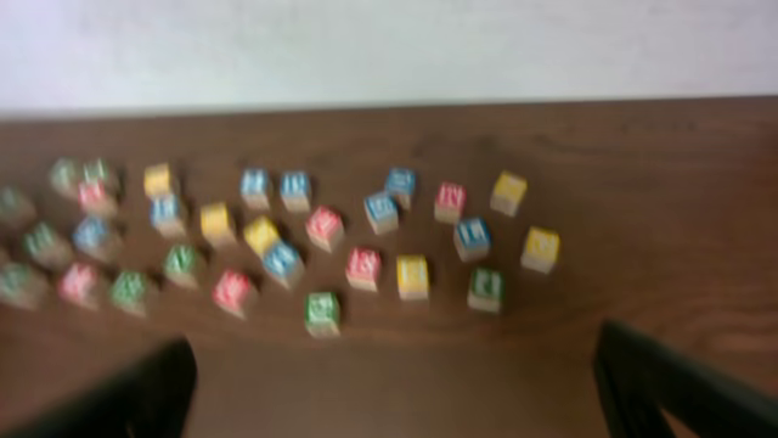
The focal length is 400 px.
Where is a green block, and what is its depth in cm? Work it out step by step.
Location: (321, 312)
Edges: (323, 292), (323, 337)
Span in pixels = 337 - 292 = 45 px
Real span: about 4.7 cm
Depth = focal length * real span / span in pixels = 400 * 4.7 / 45 = 41.8 cm
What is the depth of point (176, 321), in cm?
42.5
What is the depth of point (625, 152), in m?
0.505
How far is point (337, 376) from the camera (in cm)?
38.4
